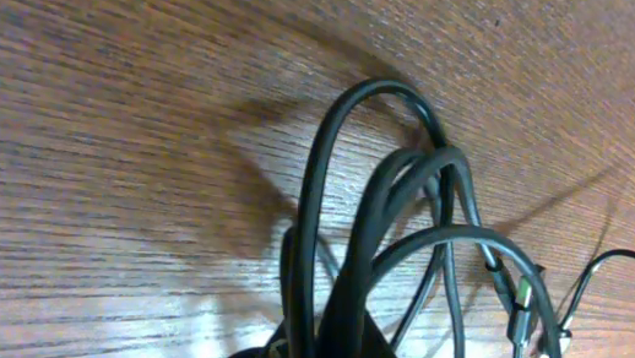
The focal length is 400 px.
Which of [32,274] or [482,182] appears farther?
[482,182]

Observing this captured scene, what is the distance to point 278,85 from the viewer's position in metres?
0.081

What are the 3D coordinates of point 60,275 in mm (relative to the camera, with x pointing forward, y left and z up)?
(81, 51, -19)

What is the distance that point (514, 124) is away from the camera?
0.118 meters

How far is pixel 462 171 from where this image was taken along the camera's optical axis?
0.111 meters

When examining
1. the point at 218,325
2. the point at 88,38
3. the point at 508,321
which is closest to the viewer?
the point at 88,38

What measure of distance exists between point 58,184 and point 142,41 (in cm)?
3.0

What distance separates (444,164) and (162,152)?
0.066 metres

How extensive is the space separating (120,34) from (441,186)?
8.8 cm

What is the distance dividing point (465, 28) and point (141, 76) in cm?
7.2

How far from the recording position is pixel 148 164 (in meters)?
0.078

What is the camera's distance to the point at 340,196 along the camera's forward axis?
0.102 m

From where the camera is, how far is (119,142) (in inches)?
2.90

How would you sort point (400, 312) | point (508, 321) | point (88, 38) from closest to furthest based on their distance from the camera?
point (88, 38) → point (400, 312) → point (508, 321)

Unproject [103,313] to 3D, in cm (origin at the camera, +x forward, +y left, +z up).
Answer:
(9.0, 4.7, -3.0)

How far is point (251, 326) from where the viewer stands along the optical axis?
0.113 m

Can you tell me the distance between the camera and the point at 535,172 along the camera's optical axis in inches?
5.35

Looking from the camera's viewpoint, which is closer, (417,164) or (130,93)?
(130,93)

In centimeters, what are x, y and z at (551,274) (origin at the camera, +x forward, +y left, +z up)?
(18.6, -11.4, -4.6)

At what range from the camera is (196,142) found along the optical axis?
0.261 ft

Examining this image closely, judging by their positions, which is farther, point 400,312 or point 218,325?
point 400,312

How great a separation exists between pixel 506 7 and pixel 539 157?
59mm

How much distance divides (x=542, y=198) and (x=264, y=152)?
0.115 m
